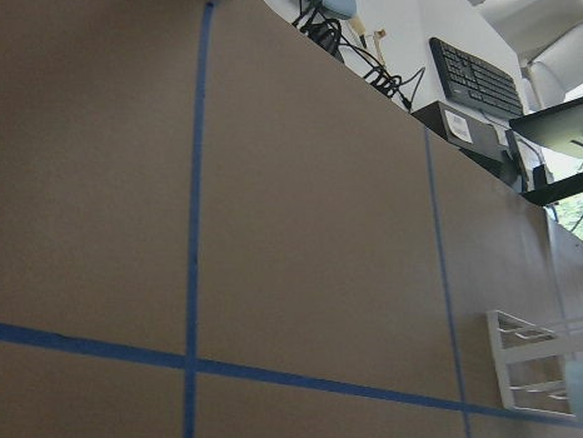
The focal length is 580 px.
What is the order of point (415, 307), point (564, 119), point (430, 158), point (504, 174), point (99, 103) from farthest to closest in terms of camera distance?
point (504, 174) → point (564, 119) → point (430, 158) → point (415, 307) → point (99, 103)

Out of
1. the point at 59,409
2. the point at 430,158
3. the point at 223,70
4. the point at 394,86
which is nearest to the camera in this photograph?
the point at 59,409

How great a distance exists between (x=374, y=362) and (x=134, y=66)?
364 mm

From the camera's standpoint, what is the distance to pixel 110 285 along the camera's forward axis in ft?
1.335

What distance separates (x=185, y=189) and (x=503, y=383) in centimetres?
53.0

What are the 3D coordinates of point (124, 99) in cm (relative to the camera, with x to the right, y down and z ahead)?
(-13.2, -9.5, 46.4)

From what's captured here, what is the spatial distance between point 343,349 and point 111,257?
0.833ft

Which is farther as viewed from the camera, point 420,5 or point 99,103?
point 420,5

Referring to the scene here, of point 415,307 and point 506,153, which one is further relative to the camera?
point 506,153

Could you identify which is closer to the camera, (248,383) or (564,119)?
(248,383)

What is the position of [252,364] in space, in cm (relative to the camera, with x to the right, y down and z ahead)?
(-3.2, 11.9, 47.6)

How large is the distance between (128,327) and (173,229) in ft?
0.288

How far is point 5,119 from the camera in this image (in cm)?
38.7

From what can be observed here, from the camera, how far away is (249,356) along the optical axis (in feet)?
1.565

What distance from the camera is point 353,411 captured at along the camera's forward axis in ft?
1.800

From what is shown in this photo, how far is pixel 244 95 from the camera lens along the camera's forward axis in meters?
0.573

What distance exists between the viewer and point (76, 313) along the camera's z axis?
0.383 meters

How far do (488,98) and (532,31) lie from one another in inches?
51.77

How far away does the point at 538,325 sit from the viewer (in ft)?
2.985

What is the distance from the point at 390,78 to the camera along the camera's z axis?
888mm

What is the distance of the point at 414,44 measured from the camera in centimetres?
117.8

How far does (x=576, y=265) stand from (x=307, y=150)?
2.623ft

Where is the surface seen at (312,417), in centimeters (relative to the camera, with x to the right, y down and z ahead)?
(1.8, 17.2, 50.7)
